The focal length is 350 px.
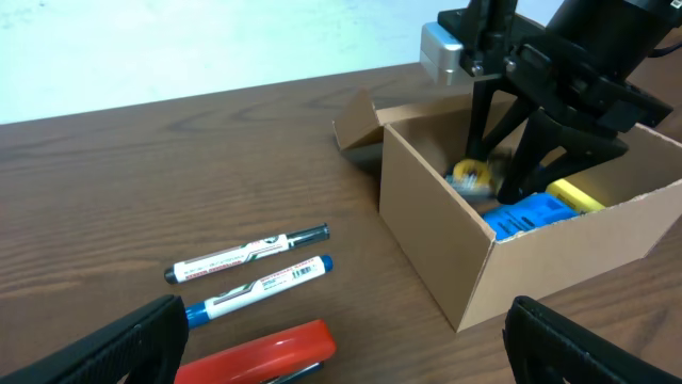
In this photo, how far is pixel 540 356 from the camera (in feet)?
0.260

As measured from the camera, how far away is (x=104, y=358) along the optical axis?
65 mm

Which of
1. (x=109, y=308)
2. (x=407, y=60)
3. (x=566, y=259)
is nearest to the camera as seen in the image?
(x=566, y=259)

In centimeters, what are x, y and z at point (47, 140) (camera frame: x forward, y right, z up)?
(46.0, -39.8, 7.1)

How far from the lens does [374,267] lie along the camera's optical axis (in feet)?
0.963

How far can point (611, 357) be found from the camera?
62mm

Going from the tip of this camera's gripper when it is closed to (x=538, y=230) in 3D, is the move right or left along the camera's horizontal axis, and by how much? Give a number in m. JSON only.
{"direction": "right", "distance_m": 0.109}

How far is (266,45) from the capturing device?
549 mm

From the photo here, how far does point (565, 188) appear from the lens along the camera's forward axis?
327mm

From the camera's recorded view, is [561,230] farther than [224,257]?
No

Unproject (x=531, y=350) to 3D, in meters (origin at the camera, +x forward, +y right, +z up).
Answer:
(0.083, 0.045, -0.038)

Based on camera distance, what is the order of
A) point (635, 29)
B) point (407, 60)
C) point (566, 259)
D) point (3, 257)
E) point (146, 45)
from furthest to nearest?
point (407, 60), point (146, 45), point (3, 257), point (566, 259), point (635, 29)

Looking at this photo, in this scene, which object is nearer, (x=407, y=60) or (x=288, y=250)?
(x=288, y=250)

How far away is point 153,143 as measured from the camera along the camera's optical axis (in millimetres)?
450

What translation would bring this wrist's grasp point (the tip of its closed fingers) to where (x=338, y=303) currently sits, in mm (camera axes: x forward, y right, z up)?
(173, -3, -52)

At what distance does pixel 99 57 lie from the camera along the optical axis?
0.484 metres

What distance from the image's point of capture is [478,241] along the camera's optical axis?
0.629 feet

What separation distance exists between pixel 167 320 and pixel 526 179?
0.232 meters

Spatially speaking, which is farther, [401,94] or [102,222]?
[401,94]

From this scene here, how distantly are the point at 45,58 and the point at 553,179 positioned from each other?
2.035ft

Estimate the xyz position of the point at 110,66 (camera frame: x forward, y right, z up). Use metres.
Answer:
(0.496, -0.337, 0.182)

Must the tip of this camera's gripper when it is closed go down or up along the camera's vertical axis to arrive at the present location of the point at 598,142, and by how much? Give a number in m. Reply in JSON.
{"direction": "up", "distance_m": 0.063}

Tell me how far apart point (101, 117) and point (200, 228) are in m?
0.317

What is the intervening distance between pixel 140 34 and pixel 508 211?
52.6 centimetres

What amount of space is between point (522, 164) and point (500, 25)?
87mm

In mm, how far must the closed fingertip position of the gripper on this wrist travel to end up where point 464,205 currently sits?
129
